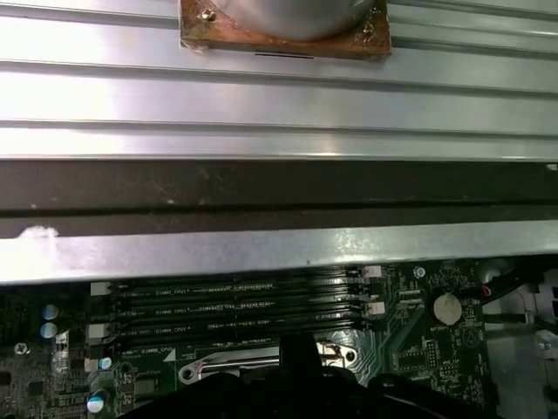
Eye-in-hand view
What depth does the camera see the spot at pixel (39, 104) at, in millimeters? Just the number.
219
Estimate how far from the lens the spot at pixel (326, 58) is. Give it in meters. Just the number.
0.263
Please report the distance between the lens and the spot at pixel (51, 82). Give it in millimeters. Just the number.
222
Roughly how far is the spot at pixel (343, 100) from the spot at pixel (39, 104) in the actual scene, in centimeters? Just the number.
20.8
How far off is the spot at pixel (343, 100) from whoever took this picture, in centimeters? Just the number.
26.2
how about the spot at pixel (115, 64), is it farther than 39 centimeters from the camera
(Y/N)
N
